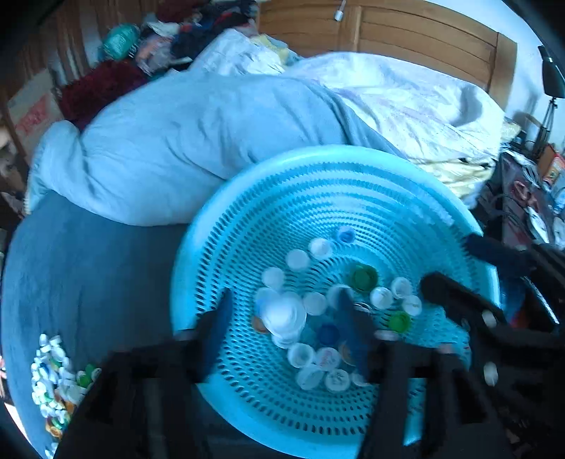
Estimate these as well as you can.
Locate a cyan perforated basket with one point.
x=226, y=226
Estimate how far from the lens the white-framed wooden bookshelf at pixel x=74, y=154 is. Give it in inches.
I can't spot any white-framed wooden bookshelf.
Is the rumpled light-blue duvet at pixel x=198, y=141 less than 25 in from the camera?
yes
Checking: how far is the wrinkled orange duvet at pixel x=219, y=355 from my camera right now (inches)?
I can't answer that: there isn't a wrinkled orange duvet in the photo.
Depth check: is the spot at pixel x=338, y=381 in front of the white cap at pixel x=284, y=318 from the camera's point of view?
yes
